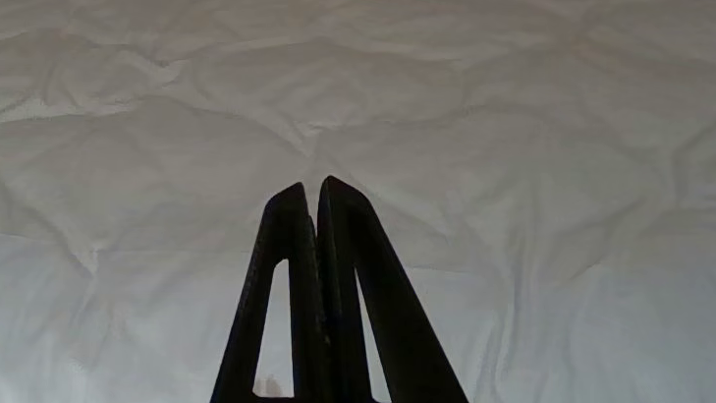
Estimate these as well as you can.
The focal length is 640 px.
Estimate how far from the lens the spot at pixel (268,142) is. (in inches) Estimated at 22.3 in.
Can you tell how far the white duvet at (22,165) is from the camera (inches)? 20.2 in from the camera.
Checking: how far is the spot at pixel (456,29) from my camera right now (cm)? Approximately 76.3 cm.
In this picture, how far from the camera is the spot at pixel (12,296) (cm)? About 41.2 cm.
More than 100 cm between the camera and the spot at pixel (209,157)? no
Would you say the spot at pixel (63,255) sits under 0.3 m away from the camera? no
